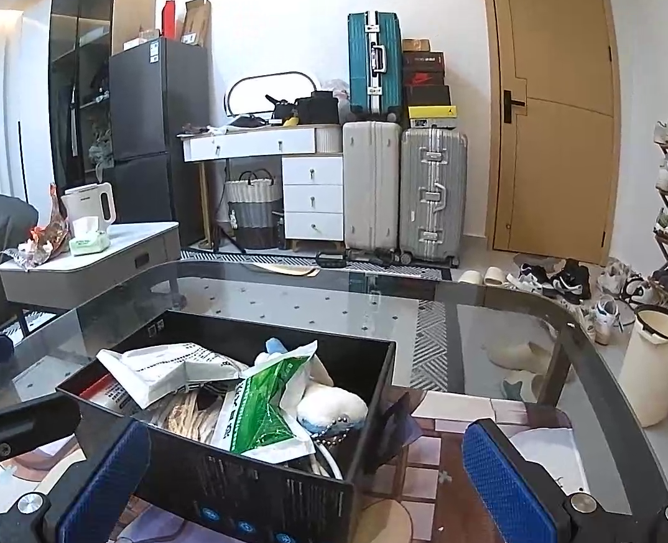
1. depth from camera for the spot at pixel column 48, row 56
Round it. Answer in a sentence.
Judging by eye, the spot at pixel column 48, row 56 is 210 cm from the camera.
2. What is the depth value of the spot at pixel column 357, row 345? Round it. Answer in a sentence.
The range from the camera to the spot at pixel column 357, row 345 is 24 cm.
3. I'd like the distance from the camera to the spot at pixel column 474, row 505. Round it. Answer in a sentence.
The camera is separated from the spot at pixel column 474, row 505 by 19 cm.
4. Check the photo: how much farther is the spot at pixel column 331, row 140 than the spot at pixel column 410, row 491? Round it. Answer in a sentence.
The distance from the camera to the spot at pixel column 331, row 140 exceeds that to the spot at pixel column 410, row 491 by 180 cm.
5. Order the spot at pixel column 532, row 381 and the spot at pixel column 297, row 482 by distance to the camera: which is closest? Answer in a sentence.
Between the spot at pixel column 297, row 482 and the spot at pixel column 532, row 381, the nearer to the camera turns out to be the spot at pixel column 297, row 482.
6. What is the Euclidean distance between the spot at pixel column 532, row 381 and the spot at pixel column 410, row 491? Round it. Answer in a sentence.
Measured point to point, the spot at pixel column 532, row 381 and the spot at pixel column 410, row 491 are 19 cm apart.
